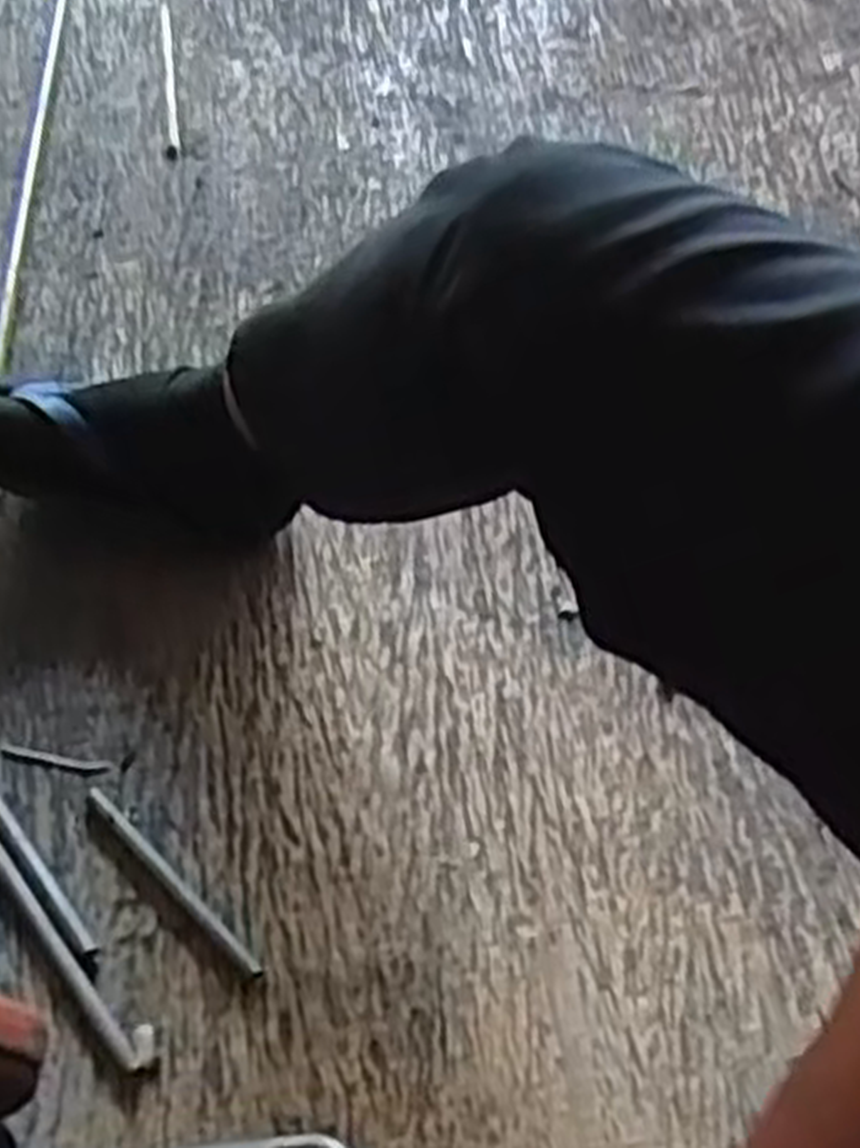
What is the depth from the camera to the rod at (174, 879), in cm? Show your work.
Opposite edges: (86, 792), (260, 979)
True size across the line of sight ≈ 14.6 cm
Size in pixels = √((260 - 86)² + (979 - 792)²) = 255 px
Focal length ≈ 1290 px
Distance from the camera = focal length · true size / size in pixels = 1290 · 14.6 / 255 = 73.9 cm
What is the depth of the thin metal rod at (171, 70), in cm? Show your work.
Opposite edges: (165, 2), (175, 159)
True size across the line of sight ≈ 14.9 cm
Size in pixels = √((175 - 165)² + (159 - 2)²) = 157 px
Distance from the camera = focal length · true size / size in pixels = 1290 · 14.9 / 157 = 122.4 cm
